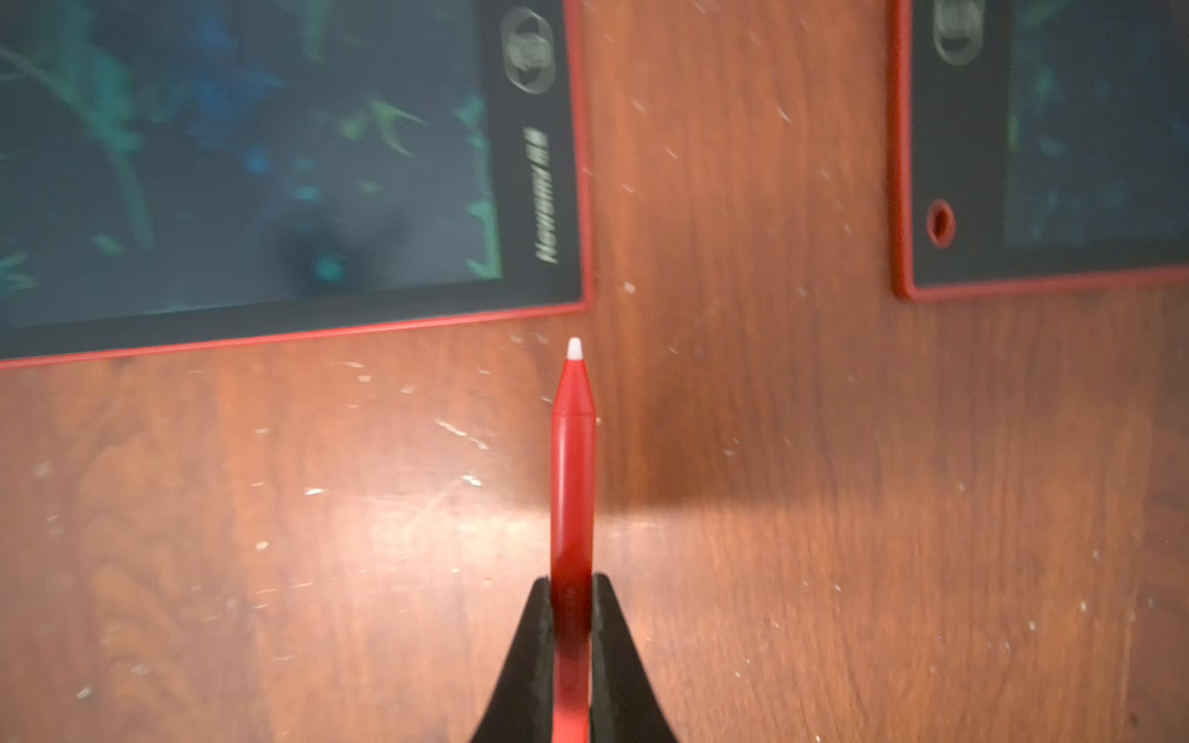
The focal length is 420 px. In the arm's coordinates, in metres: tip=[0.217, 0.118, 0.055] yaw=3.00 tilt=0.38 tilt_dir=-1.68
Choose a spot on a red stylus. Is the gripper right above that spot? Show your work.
Red stylus: at (571, 540)
Spot straight below the gripper: (578, 603)
Error right in the image ≈ -0.002 m
Error up in the image ≈ 0.018 m
Image right, in the arm's axes = (cos(yaw), sin(yaw)) = (cos(3.00), sin(3.00)) = (-0.990, 0.141)
Image up, in the arm's axes = (-sin(yaw), cos(yaw)) = (-0.141, -0.990)
Move = error right × image right + error up × image up = -0.002 × (-0.990, 0.141) + 0.018 × (-0.141, -0.990) = (-0.001, -0.018) m
Goal = tip + move = (0.217, 0.118) + (-0.001, -0.018) = (0.216, 0.100) m
Distance to move = √((-0.001)² + (-0.018)²) = 0.018 m
Lined up (within 0.02 m)? 0.018 < 0.02, so yes
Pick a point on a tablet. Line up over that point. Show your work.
Tablet: at (270, 168)
Spot straight below the gripper: (578, 603)
Error right in the image ≈ -0.097 m
Error up in the image ≈ 0.104 m
Image right, in the arm's axes = (cos(yaw), sin(yaw)) = (cos(3.00), sin(3.00)) = (-0.990, 0.141)
Image up, in the arm's axes = (-sin(yaw), cos(yaw)) = (-0.141, -0.990)
Move = error right × image right + error up × image up = -0.097 × (-0.990, 0.141) + 0.104 × (-0.141, -0.990) = (0.081, -0.117) m
Goal = tip + move = (0.217, 0.118) + (0.081, -0.117) = (0.298, 0.001) m
Distance to move = √(0.081² + (-0.117)²) = 0.142 m
Already lined up (within 0.02 m)? 0.142 ≥ 0.02, so no
